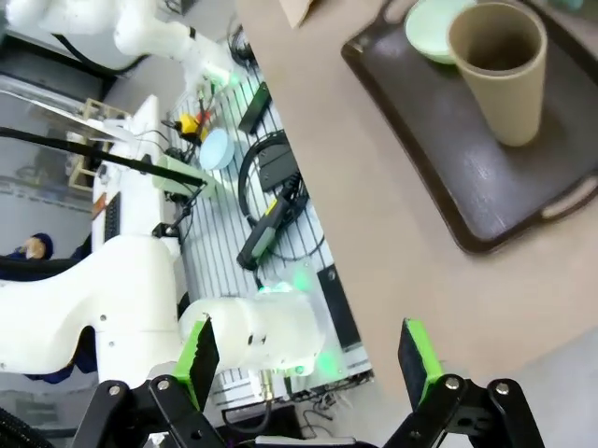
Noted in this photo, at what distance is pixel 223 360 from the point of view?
46.6 centimetres

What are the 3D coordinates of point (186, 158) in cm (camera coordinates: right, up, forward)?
(-35.3, 22.2, 96.4)

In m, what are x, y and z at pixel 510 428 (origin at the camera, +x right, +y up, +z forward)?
(0.055, -0.052, 0.067)

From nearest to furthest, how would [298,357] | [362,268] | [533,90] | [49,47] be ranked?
[533,90] < [362,268] < [298,357] < [49,47]

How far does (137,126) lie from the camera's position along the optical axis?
117.5cm

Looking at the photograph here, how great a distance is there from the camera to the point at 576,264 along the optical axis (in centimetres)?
27.6

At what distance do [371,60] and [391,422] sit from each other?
1.30 m

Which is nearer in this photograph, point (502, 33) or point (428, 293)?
point (502, 33)

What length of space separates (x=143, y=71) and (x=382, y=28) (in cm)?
394.8

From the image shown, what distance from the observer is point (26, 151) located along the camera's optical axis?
2.83 meters

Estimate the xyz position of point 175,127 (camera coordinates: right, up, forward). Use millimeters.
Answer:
(-379, 309, 922)

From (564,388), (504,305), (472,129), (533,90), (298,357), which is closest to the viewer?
(533,90)

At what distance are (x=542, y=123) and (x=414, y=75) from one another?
0.19m

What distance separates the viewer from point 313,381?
600mm

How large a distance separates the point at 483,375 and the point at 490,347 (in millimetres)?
33

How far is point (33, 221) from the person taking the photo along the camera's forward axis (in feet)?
9.49

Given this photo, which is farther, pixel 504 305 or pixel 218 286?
pixel 218 286

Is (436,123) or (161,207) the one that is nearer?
(436,123)

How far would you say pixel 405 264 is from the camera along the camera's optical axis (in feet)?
1.33

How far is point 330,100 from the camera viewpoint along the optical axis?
51.9cm

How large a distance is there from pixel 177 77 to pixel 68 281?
2965 millimetres

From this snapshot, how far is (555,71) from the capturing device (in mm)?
302

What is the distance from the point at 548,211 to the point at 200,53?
36.28 inches
